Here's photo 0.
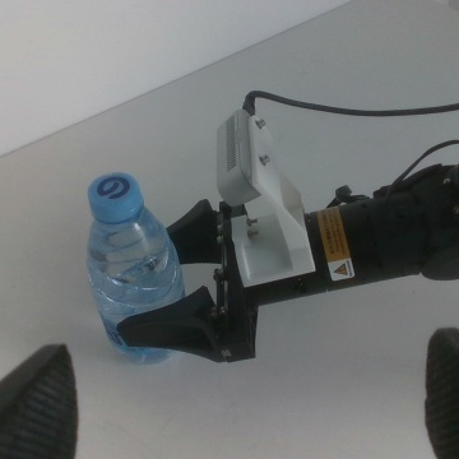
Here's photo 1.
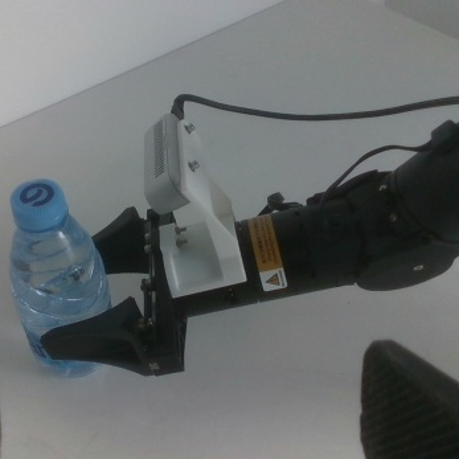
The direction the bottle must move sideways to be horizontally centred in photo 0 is right.
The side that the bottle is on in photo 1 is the left.
